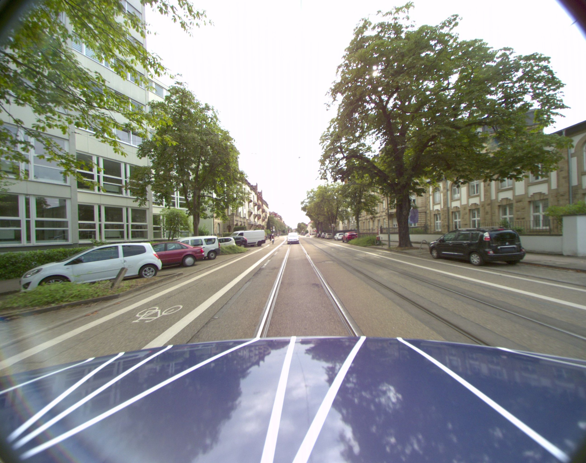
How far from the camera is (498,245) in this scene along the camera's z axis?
8.34m

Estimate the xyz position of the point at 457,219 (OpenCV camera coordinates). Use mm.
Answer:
(19398, -1711, 24462)

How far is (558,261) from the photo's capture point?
8.94m

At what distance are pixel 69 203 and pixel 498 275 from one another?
74.2ft

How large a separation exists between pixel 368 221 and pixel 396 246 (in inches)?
1390

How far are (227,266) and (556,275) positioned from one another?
13.6 metres

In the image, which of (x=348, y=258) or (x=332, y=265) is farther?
(x=348, y=258)

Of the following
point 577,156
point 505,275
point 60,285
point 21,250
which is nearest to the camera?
point 60,285

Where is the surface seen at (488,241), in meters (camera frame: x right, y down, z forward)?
(8.02, 0.33, 8.47)

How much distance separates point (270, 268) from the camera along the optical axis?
1019 centimetres

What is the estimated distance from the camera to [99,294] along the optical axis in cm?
550

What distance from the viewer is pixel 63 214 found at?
540 inches

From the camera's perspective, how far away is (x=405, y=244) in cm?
1621

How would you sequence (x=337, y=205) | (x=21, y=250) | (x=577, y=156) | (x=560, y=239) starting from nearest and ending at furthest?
(x=560, y=239) → (x=21, y=250) → (x=577, y=156) → (x=337, y=205)

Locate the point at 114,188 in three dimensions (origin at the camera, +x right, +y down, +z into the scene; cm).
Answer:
(-1471, -369, 1683)

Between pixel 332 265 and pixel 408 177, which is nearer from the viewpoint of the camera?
pixel 332 265

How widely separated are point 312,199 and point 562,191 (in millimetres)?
49204

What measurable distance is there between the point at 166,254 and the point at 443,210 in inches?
1177

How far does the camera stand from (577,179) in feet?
44.7

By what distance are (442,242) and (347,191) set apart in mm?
17405

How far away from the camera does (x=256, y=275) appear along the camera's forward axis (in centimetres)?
879

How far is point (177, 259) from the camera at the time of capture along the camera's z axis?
35.8ft

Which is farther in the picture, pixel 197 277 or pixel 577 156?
pixel 577 156
